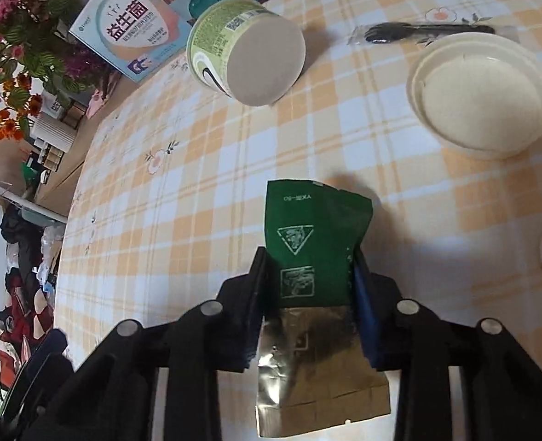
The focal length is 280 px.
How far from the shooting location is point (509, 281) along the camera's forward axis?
0.092 meters

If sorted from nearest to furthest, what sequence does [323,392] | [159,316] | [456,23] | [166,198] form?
[323,392]
[456,23]
[159,316]
[166,198]

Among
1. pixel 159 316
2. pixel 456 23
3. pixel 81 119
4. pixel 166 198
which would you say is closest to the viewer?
pixel 456 23

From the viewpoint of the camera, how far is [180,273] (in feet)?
0.704

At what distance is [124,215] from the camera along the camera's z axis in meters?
0.303

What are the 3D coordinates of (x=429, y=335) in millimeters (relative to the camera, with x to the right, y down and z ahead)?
(41, 33, 64)

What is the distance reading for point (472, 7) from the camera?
131mm

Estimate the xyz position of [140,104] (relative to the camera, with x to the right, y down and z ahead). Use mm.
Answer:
(-224, -183, 408)

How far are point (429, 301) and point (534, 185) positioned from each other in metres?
0.080

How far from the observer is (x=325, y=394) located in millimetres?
90

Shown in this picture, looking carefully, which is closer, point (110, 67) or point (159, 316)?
point (159, 316)

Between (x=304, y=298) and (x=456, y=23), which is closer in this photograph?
(x=304, y=298)

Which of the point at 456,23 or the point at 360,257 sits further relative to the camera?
the point at 456,23

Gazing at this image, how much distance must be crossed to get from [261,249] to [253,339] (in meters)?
0.042

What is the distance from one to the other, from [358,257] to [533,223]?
0.295 feet

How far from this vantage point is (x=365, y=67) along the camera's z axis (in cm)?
17.3

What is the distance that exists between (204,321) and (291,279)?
4.1 centimetres

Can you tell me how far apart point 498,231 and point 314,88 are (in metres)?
0.159

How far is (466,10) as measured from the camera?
0.441 feet

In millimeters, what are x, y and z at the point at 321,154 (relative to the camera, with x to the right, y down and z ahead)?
(32, -41, 172)

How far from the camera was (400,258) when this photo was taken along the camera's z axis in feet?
0.418

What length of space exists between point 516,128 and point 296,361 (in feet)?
0.514

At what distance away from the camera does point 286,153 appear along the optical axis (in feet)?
0.619
